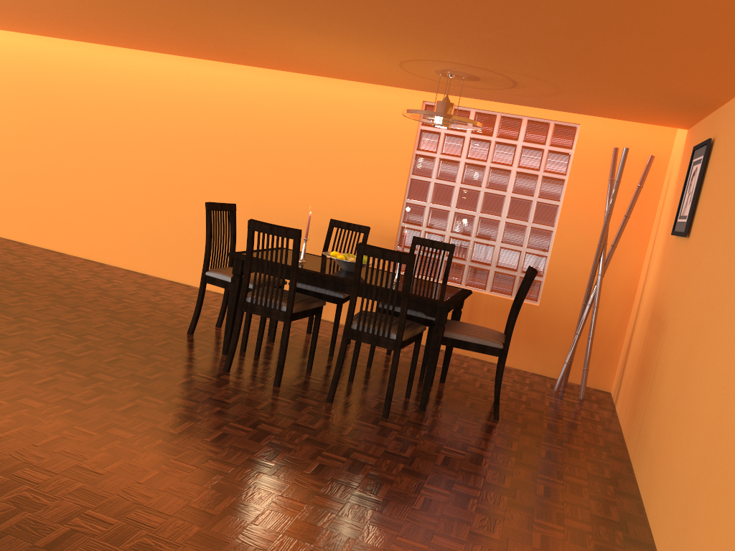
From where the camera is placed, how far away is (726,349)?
2.00 metres

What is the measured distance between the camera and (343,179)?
472 cm

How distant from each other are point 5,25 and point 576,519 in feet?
16.3

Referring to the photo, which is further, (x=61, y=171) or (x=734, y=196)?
(x=61, y=171)

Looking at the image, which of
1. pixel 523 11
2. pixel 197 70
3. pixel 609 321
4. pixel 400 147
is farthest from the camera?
pixel 197 70

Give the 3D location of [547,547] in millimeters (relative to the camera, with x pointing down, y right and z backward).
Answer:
(915, 605, -2144)

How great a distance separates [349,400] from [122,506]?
1437mm

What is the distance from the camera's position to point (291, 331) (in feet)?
14.2

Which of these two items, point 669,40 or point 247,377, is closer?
point 669,40

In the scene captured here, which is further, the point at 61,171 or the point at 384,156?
the point at 61,171

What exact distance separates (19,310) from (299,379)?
170cm

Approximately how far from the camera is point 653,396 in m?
2.92

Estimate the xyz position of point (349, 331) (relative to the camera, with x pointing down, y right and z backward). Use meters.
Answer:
(0.27, -0.09, -3.09)

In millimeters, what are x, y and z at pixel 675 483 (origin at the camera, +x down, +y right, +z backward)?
(730, 1077, -2228)

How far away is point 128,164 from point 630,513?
4469 mm

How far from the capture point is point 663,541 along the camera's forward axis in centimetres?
221

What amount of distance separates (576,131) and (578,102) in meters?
0.81

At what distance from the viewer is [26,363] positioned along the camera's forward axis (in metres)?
2.89

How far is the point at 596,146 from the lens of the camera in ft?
13.8

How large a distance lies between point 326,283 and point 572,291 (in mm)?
1883

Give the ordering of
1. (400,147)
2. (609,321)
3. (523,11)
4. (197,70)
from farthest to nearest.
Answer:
(197,70) > (400,147) > (609,321) > (523,11)

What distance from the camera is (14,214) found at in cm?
562

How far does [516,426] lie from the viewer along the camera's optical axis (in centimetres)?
328
